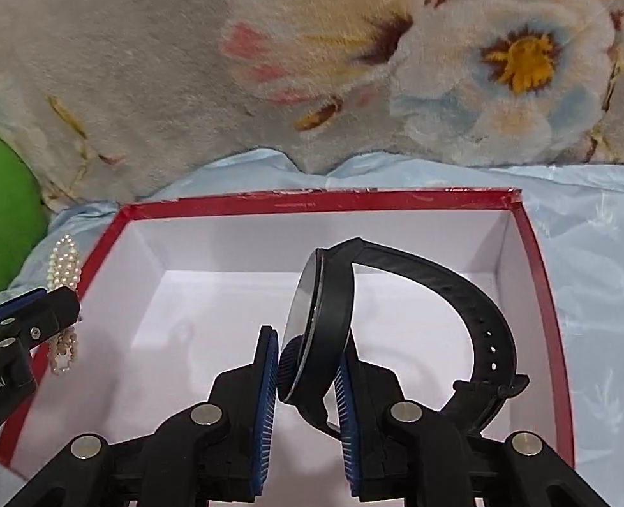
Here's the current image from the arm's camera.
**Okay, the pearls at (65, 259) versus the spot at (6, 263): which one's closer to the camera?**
pearls at (65, 259)

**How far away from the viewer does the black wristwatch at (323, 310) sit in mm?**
92

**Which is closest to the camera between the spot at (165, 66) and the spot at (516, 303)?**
spot at (516, 303)

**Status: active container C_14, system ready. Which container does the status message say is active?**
C_14

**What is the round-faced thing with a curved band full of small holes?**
A wristwatch

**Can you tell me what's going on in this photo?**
A black gripper holds a black wristwatch over an open white box with red edges, while another gripper at the left is near a string of pearls.

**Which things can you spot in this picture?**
Watch, box, pearls, floral fabric, light blue cloth, green object, robot grippers

